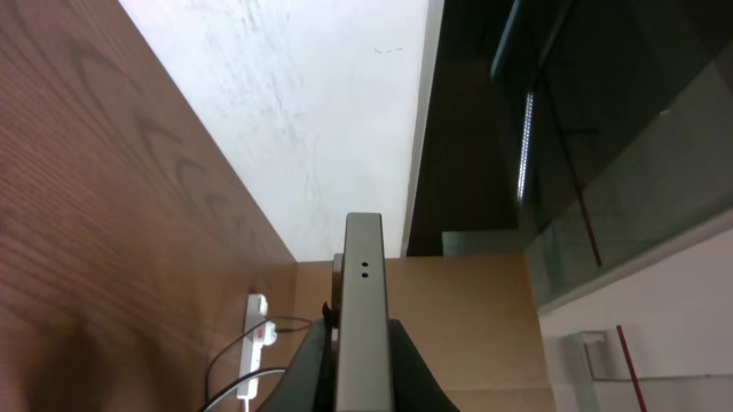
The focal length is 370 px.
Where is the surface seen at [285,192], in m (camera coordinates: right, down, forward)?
(-0.189, -0.031, 0.842)

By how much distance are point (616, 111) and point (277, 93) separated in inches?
69.30

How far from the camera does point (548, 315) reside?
297.9cm

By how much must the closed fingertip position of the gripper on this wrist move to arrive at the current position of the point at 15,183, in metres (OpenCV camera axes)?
(-0.279, -0.052, 0.196)

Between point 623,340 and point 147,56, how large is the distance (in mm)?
3152

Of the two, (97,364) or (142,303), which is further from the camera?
(142,303)

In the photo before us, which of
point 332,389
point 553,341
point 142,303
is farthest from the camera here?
point 553,341

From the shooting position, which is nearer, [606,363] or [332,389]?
[332,389]

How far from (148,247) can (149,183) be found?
0.081 meters

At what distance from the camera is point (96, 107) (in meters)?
0.379

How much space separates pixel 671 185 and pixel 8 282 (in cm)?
201.1

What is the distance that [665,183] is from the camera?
62.27 inches

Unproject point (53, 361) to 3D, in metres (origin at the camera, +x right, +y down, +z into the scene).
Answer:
(-0.276, 0.135, 0.322)

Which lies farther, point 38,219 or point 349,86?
point 349,86

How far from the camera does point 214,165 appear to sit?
0.661m

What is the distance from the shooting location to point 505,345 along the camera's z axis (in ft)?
3.581

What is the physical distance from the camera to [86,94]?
14.38 inches

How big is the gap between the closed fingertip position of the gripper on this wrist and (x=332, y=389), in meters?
0.023

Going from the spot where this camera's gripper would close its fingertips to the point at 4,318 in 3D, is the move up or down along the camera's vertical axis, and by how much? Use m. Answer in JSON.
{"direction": "down", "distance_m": 0.052}

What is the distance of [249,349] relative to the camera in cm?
75.8

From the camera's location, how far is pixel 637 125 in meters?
1.636

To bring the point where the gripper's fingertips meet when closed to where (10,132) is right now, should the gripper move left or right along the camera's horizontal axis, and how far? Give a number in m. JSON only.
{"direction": "left", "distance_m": 0.280}

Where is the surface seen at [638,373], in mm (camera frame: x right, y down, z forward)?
(1861, 1157, 2545)

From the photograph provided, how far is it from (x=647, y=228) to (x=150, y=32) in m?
2.077

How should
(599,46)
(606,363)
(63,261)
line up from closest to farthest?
(63,261)
(599,46)
(606,363)

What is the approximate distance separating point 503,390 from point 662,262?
1216 mm

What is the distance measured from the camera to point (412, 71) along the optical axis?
0.527 metres
